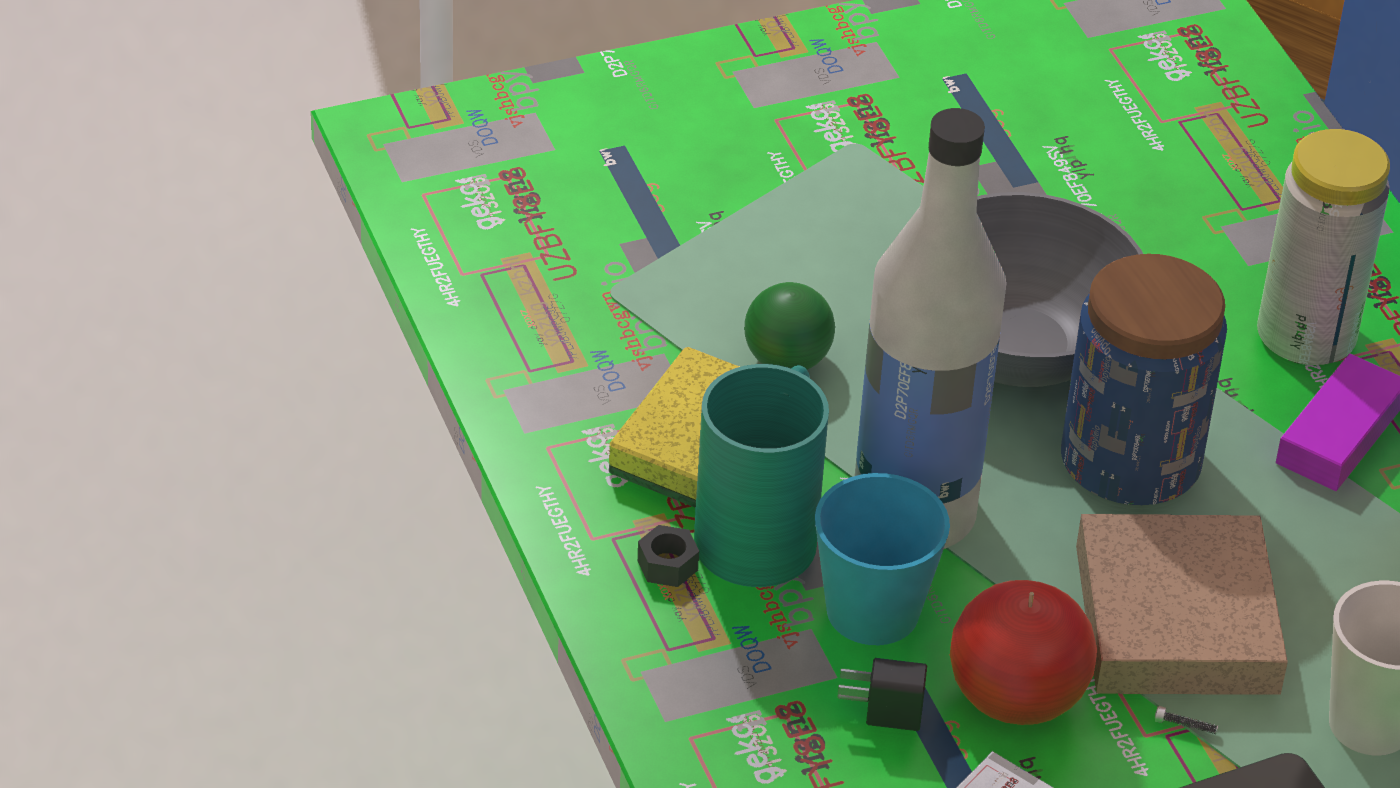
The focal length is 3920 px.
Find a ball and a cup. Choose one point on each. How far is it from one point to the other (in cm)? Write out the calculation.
Ball: at (789, 326), depth ≈ 241.6 cm
Cup: at (878, 554), depth ≈ 231.9 cm
Offset in the image plane ≈ 14.6 cm
Depth offset = 241.6 - 231.9 = 9.7 cm
Straight-line distance = sqrt(offset in the image plane^2 + depth offset^2) = sqrt(14.6^2 + 9.7^2) = 17.5 cm
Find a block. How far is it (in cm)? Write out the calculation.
Pixel: (1341, 422)
Edges: (1312, 399), (1371, 446)
Size in pixels = sqrt((1371 - 1312)^2 + (446 - 399)^2) = 75 px
Physical size ≈ 4.7 cm
Depth = focal length * physical size / size in pixels = 3920 * 4.7 / 75 = 245.7 cm
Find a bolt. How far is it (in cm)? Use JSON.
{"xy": [1183, 720], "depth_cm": 225.0}
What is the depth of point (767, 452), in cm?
224.6
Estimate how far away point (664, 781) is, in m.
2.212
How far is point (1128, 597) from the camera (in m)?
2.287
